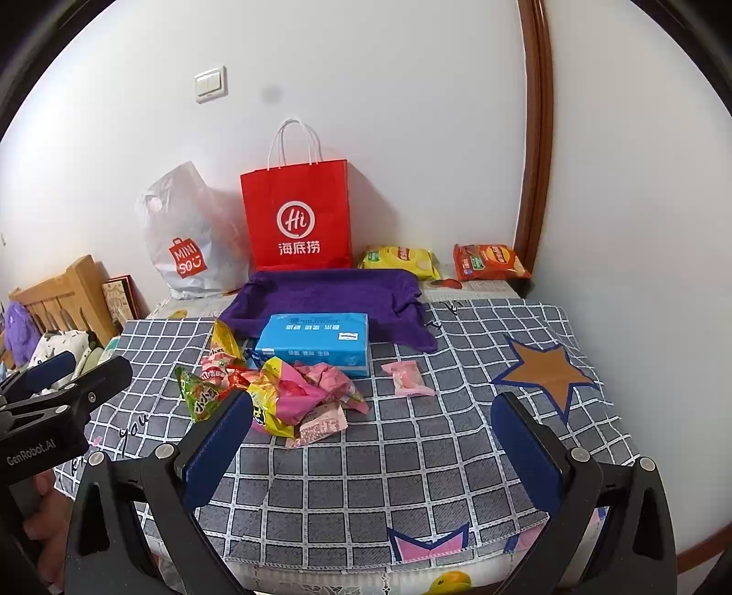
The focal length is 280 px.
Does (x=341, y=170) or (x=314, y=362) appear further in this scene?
(x=341, y=170)

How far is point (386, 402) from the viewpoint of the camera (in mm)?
355

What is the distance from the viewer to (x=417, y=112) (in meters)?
0.528

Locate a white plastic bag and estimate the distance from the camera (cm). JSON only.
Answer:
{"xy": [188, 243], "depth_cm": 52.5}

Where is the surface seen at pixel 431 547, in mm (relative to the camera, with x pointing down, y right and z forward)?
(225, 57, 196)

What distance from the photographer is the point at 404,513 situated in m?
0.229

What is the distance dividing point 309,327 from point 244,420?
0.303m

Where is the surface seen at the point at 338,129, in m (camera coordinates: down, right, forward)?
(-0.417, -0.077, 0.548)

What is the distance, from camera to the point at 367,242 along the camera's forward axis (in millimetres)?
715

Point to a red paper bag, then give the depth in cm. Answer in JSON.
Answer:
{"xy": [298, 215], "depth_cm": 56.5}

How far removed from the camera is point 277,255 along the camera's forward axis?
0.613m

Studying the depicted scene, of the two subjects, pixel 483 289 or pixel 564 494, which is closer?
pixel 564 494

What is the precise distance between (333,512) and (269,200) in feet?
1.865

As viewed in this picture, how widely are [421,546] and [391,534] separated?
0.106 feet

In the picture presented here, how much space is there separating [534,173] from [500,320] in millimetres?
411

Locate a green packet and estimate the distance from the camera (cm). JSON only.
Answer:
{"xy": [201, 394], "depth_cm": 31.1}

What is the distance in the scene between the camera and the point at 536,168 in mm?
561

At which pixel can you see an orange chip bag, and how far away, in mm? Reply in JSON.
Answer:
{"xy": [490, 261], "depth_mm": 654}

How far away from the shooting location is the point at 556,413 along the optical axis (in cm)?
30.4

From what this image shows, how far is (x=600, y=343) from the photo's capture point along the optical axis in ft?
1.411

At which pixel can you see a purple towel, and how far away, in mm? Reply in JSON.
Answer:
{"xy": [330, 293], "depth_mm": 596}

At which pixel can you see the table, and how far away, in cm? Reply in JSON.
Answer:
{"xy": [412, 458], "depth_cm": 28.0}

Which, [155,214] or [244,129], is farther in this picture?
[244,129]
